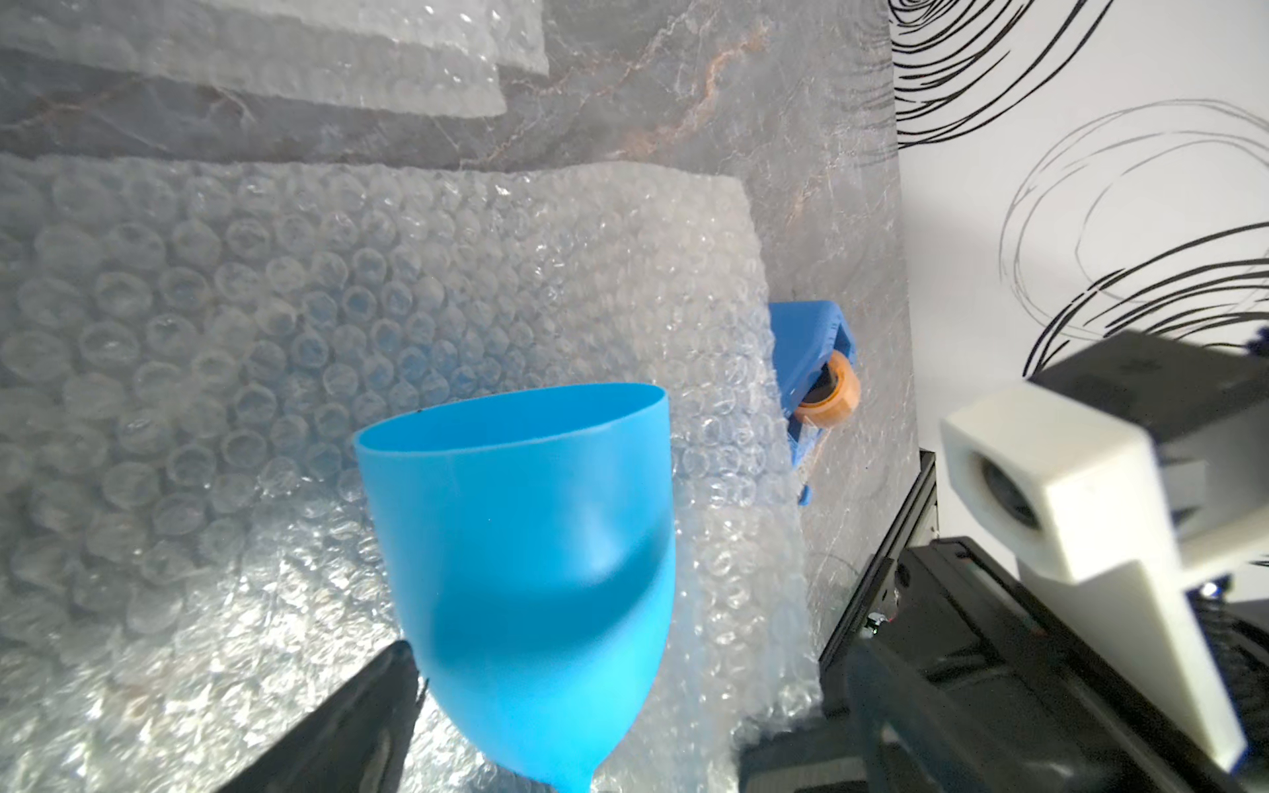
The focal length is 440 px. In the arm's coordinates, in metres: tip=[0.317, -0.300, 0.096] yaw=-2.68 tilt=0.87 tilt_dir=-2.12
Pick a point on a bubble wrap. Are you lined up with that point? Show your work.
Bubble wrap: at (240, 309)
Going straight down, the gripper lands at: (613, 641)
Offset right in the picture ~ -0.055 m
Offset up in the picture ~ 0.072 m
Picture right, in the arm's axes = (cos(yaw), sin(yaw)) = (cos(-2.68), sin(-2.68)) = (-0.895, -0.445)
Picture up, in the arm's axes = (-sin(yaw), cos(yaw)) = (0.445, -0.895)
Move = offset right * picture right + offset up * picture up = -0.055 * (-0.895, -0.445) + 0.072 * (0.445, -0.895) = (0.081, -0.040) m
Goal = tip + move = (0.317, -0.300) + (0.081, -0.040) = (0.398, -0.340) m
Distance to move = sqrt(0.081**2 + (-0.040)**2) = 0.090 m
Lined up (within 0.02 m)? 0.090 >= 0.02, so no
